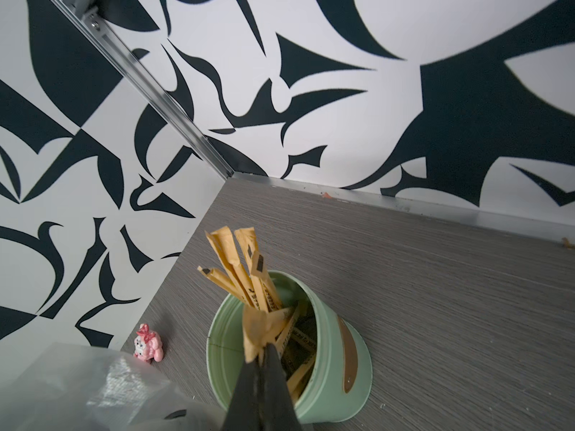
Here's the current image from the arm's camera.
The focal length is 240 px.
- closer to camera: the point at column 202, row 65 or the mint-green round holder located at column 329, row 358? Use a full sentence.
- Between the point at column 202, row 65 and the mint-green round holder located at column 329, row 358, the one closer to the camera is the mint-green round holder located at column 329, row 358.
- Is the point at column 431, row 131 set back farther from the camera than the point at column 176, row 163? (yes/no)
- no
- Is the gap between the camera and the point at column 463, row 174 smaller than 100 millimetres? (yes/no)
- no
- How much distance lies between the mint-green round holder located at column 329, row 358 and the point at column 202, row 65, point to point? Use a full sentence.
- The distance of the mint-green round holder located at column 329, row 358 from the point at column 202, row 65 is about 407 millimetres.
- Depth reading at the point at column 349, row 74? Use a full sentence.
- The distance from the camera to the point at column 349, row 74 comes out to 271 millimetres.
